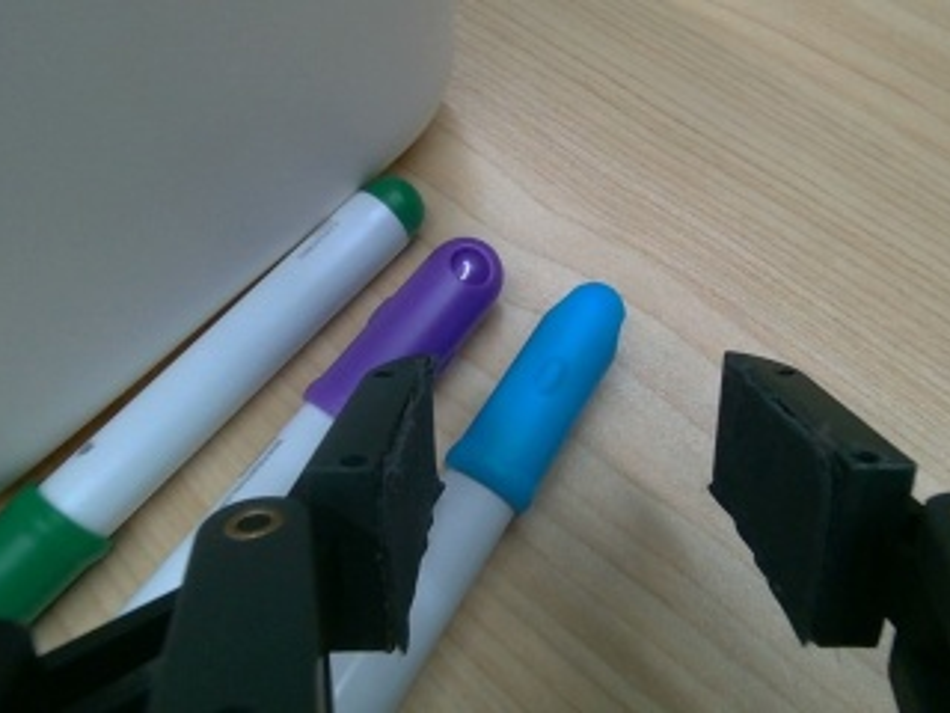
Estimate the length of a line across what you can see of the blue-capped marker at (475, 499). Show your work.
Actual span ≈ 1.3 cm
Edge pixels: (445, 482), (510, 520)
Span in pixels = √((510 - 445)² + (520 - 482)²) = 75 px
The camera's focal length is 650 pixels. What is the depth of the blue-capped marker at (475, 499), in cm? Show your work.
Depth = focal length × actual span / span in pixels = 650 × 1.3 / 75 = 11.3 cm
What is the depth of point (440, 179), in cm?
15.3
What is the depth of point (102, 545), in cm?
11.1
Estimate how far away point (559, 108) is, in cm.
16.3
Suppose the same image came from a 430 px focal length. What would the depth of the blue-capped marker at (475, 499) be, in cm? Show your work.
Depth = focal length × actual span / span in pixels = 430 × 1.3 / 75 = 7.5 cm
